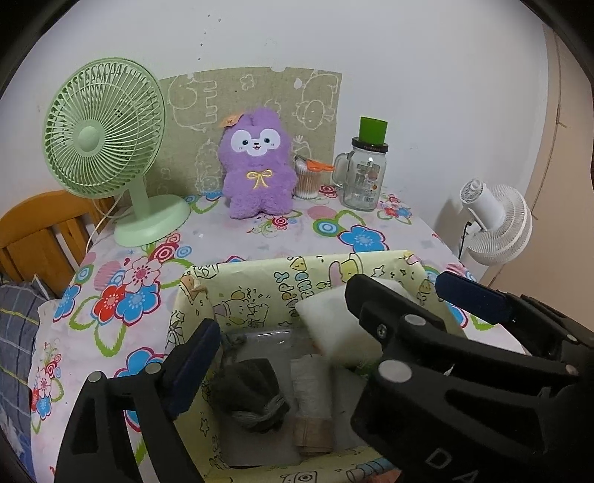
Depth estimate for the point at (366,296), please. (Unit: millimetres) 93 mm
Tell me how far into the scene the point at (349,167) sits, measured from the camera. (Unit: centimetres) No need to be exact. 41 cm
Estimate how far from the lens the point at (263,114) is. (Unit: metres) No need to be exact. 0.38 m
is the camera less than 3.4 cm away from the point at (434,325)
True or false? false
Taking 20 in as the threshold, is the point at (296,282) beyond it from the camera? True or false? false
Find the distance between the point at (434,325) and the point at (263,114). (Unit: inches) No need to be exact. 18 in
